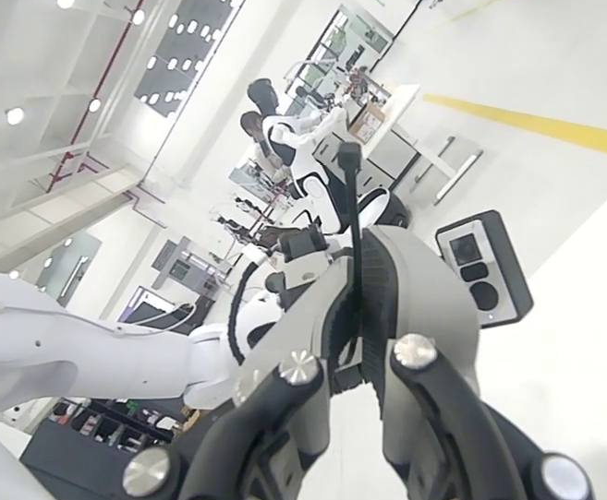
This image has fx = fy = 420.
Are the camera and point (127, 497) separated by more than 0.5 ft? True or false? False.
Say the depth of point (273, 50). Approximately 21.7 ft.
Please report the distance between the lens and point (220, 236). Approximately 23.0 ft.
Camera-to-point (119, 260) range? Approximately 22.7 ft.
Compare point (144, 80) with point (443, 197): which one is closer to the camera? Point (443, 197).
